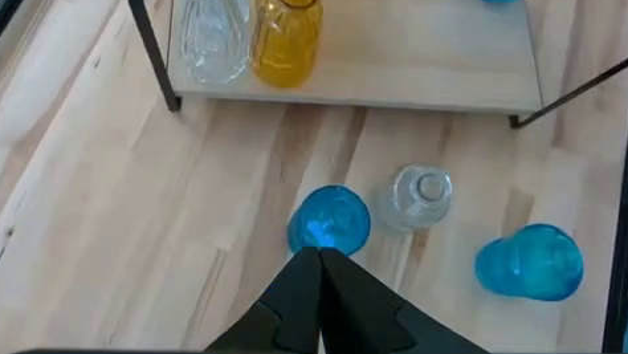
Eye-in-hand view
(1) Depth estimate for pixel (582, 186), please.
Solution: about 0.522 metres
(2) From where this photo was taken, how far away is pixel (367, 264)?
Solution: about 0.449 metres
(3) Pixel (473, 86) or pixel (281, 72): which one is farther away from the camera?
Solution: pixel (473, 86)
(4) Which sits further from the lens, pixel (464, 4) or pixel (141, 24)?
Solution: pixel (464, 4)
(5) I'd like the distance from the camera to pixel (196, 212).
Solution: about 0.431 metres
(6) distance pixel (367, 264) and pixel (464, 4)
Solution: about 0.319 metres
